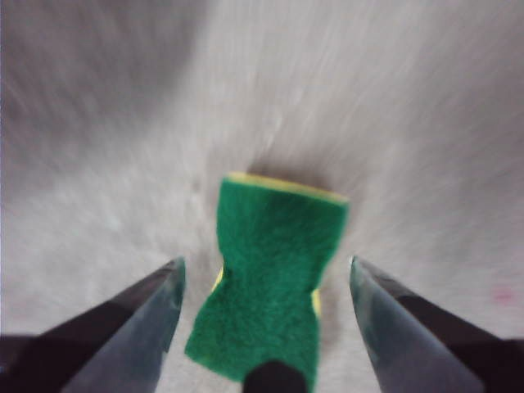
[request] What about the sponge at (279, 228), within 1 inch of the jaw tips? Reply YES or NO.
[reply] NO.
